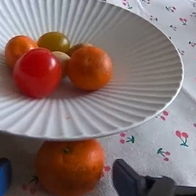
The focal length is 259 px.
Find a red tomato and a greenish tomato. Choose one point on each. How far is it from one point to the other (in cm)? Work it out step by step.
Red tomato: at (37, 73), depth: about 18.8 cm
Greenish tomato: at (53, 41), depth: about 23.7 cm
Difference across the image: about 3.7 cm
Depth difference = 23.7 - 18.8 = 4.9 cm
Straight-line distance = sqrt(difference across the image^2 + depth difference^2) = sqrt(3.7^2 + 4.9^2) = 6.1 cm
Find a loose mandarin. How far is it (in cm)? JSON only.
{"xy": [69, 167], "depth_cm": 14.1}
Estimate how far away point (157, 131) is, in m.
0.199
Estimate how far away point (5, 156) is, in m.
0.173
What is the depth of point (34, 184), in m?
0.161
